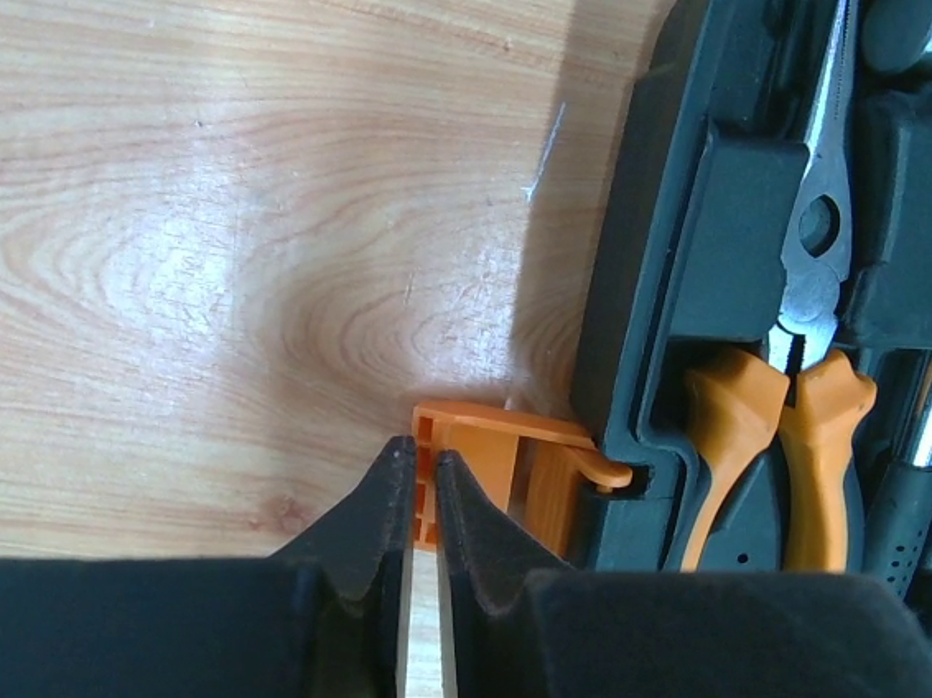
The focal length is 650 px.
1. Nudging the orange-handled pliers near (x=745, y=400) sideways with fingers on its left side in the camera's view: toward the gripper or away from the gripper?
away from the gripper
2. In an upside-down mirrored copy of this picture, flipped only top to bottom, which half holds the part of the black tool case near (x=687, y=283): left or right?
right
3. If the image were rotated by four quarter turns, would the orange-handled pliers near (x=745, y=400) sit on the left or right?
right
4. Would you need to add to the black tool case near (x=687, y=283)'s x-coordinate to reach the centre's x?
no
